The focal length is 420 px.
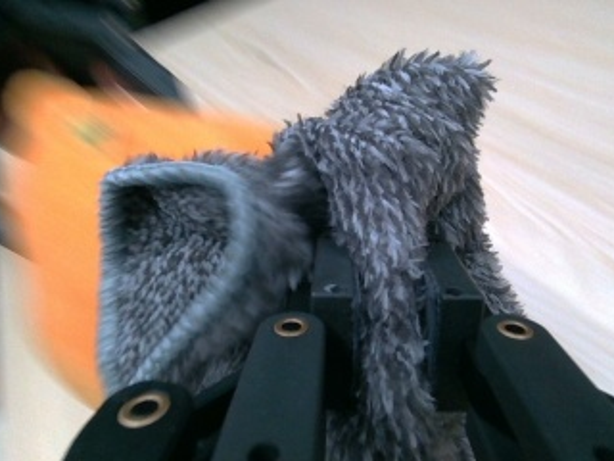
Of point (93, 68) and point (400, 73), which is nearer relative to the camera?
point (400, 73)

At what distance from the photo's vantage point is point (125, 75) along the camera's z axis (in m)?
0.165

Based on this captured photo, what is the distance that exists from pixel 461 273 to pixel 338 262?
0.077ft

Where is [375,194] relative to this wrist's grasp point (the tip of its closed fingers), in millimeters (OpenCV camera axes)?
(-3, -14, -28)

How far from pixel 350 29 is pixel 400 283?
0.381 meters

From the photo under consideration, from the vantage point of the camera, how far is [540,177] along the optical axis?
21.4cm

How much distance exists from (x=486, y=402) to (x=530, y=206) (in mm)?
169

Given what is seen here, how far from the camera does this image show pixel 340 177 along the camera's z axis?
0.085 metres

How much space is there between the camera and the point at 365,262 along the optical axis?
8.1 centimetres

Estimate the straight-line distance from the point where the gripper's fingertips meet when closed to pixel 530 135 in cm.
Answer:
18.3

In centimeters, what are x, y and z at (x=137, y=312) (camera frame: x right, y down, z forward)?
(-3.7, 1.8, 9.5)

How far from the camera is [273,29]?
0.442 meters

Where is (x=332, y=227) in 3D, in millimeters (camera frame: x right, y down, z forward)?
(6, -1, 89)

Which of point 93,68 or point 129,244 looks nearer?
point 129,244

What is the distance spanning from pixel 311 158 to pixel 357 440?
5.5 cm

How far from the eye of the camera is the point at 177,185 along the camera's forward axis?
0.091 meters

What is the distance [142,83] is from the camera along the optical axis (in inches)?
6.38

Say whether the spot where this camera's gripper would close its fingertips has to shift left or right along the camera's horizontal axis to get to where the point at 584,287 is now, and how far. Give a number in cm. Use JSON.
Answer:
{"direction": "right", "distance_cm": 10.0}

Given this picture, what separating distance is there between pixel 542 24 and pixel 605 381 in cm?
29.9

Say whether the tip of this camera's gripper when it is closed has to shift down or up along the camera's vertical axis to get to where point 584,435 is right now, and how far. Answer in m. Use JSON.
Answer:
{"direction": "down", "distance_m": 0.017}

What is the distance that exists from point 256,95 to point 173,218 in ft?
0.922

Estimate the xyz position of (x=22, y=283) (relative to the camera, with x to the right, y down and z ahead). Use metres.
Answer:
(-0.168, 0.031, 0.259)

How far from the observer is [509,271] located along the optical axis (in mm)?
181

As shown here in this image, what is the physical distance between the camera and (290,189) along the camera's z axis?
9.0 cm

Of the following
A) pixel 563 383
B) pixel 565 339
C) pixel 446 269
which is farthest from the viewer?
pixel 565 339

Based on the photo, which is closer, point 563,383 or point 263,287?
point 563,383

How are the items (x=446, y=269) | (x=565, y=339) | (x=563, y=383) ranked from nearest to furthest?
(x=563, y=383), (x=446, y=269), (x=565, y=339)
